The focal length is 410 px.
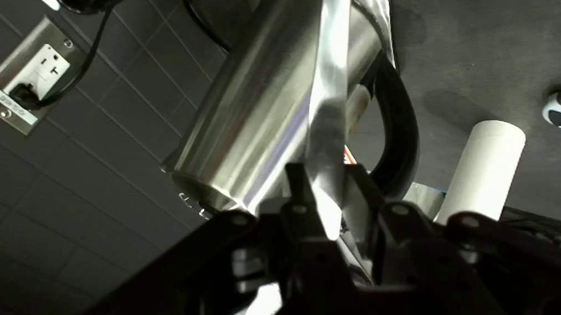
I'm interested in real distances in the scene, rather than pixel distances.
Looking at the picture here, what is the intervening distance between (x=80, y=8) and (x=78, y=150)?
12.71 inches

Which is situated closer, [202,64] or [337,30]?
[337,30]

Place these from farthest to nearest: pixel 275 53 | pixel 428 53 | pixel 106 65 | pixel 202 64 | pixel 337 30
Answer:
pixel 202 64, pixel 106 65, pixel 428 53, pixel 275 53, pixel 337 30

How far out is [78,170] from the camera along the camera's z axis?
470mm

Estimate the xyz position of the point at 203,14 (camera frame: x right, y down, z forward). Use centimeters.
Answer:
(-10.6, -19.6, 54.6)

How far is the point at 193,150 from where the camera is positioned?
34.4 cm

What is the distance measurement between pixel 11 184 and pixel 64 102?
4.06 inches

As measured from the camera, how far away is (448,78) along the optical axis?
436mm

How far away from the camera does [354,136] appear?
0.636m

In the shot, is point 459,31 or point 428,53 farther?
point 428,53

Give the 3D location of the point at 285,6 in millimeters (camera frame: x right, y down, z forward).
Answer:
(5, -144, 385)

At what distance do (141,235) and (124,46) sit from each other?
264 mm

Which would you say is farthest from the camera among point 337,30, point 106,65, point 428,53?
point 106,65

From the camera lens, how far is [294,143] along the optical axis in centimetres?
35.3

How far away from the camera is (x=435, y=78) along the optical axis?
446 mm

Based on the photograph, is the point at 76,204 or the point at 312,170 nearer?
the point at 312,170

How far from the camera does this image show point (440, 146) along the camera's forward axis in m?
0.553

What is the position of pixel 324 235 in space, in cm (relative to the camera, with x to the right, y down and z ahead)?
(1.2, 2.1, 11.2)

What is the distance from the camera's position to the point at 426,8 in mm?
375

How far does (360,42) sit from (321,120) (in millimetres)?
242

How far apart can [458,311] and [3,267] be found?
0.489 m

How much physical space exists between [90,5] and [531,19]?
1.083ft

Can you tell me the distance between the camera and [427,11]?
0.377m
